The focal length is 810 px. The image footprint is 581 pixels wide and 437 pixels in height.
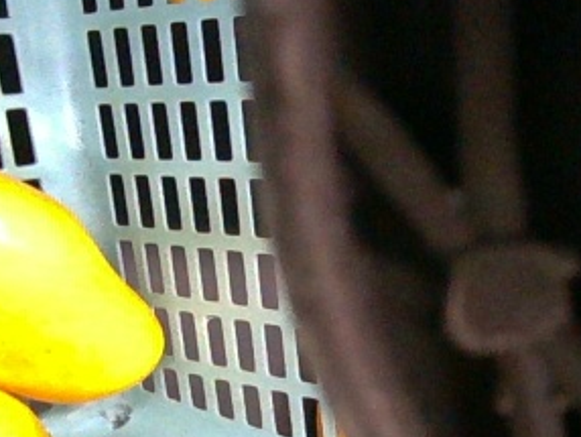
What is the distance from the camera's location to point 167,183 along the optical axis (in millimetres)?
321

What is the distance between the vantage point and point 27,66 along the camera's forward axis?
0.333 m

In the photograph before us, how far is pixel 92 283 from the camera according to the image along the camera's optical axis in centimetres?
29.2

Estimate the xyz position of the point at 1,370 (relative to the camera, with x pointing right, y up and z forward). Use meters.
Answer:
(-0.100, -0.053, 0.289)

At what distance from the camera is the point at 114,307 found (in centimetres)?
30.0

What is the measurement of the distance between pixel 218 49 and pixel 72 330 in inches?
4.27

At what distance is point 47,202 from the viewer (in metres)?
0.289

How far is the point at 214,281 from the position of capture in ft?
1.039

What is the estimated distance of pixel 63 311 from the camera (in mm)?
284

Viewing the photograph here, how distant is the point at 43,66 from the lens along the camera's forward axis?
336 millimetres

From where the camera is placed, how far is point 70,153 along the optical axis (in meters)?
0.342

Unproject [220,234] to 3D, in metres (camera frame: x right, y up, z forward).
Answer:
(-0.025, -0.007, 0.305)

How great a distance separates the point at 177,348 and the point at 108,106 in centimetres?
9.9

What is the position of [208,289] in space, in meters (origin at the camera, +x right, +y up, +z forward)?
(-0.031, -0.028, 0.319)
